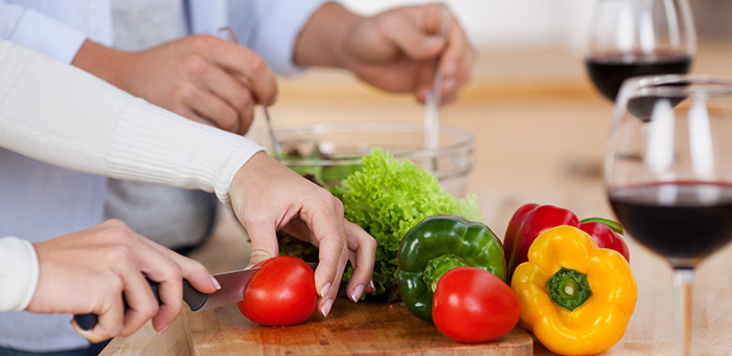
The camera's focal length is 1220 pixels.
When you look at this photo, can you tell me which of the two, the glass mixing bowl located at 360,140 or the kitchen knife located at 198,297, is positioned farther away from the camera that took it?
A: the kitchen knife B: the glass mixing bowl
B
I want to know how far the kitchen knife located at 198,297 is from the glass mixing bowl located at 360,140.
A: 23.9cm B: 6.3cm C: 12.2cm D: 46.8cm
D
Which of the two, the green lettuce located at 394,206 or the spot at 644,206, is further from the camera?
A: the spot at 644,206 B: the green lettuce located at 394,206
B
